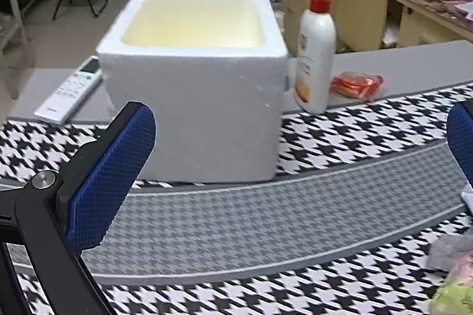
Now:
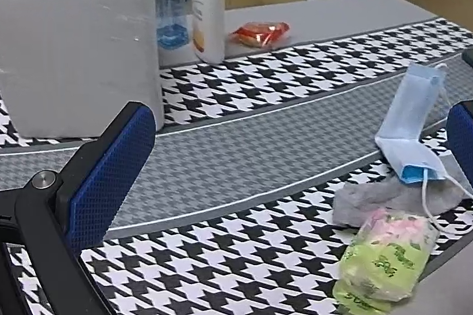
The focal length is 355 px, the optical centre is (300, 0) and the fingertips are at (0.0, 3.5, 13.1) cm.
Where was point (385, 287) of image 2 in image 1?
out of view
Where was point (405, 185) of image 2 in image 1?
out of view
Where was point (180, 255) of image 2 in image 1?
[297, 294]
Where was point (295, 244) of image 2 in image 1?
[394, 284]
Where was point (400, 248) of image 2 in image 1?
out of view
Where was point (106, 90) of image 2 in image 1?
[229, 146]
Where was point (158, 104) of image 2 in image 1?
[274, 157]
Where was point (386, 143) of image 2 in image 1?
[470, 197]
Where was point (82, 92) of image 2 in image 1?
[204, 146]
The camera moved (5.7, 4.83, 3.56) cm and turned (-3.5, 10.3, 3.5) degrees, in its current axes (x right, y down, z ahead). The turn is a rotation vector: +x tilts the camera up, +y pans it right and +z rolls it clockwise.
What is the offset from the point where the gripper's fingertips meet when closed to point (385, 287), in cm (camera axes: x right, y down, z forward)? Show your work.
In image 1: out of view, so can't triangulate
Depth by eye ~ 16.2 cm
Right of the camera ~ 5.3 cm
Down from the camera ~ 17.9 cm
From the fingertips = (right, down, depth) - fingertips = (5.3, 17.9, 16.2) - (0.0, 3.5, 13.1) = (5.3, 14.4, 3.1) cm
Between the fingers? no
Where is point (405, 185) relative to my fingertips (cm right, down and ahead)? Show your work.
In image 1: out of view, so can't triangulate
Depth by eye ~ 25.0 cm
Right of the camera ~ 8.5 cm
Down from the camera ~ 15.0 cm
From the fingertips = (right, down, depth) - fingertips = (8.5, 15.0, 25.0) - (0.0, 3.5, 13.1) = (8.5, 11.5, 11.9) cm
Between the fingers? no
